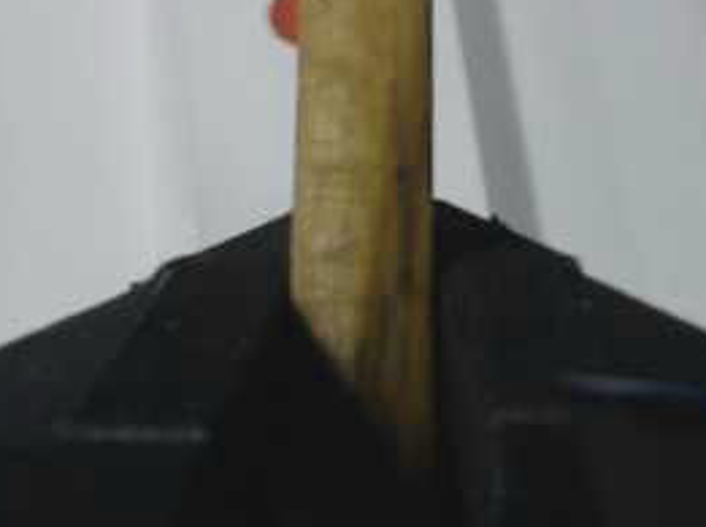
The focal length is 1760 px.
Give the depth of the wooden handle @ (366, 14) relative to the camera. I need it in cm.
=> 12.6 cm
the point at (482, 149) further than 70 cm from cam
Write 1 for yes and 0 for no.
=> 0
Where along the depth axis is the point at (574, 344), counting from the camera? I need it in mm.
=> 101 mm
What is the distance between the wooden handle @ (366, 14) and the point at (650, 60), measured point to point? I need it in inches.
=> 9.9 in
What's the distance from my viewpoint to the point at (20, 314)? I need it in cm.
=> 33.4 cm
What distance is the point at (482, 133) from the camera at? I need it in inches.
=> 13.8 in
